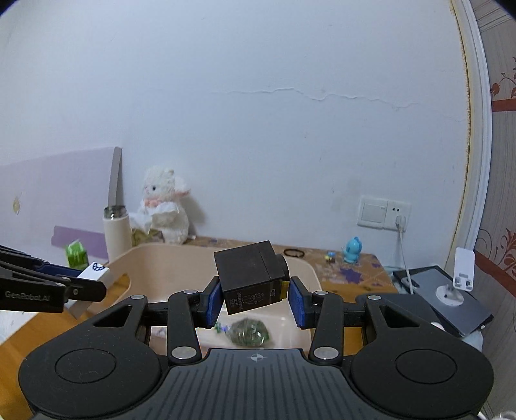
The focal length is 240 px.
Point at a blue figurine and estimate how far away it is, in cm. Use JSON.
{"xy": [353, 247], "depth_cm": 61.7}
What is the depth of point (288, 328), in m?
0.373
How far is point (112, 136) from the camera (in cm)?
70.8
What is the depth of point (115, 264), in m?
0.323
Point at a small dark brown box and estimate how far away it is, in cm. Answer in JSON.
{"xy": [251, 273], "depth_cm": 13.1}
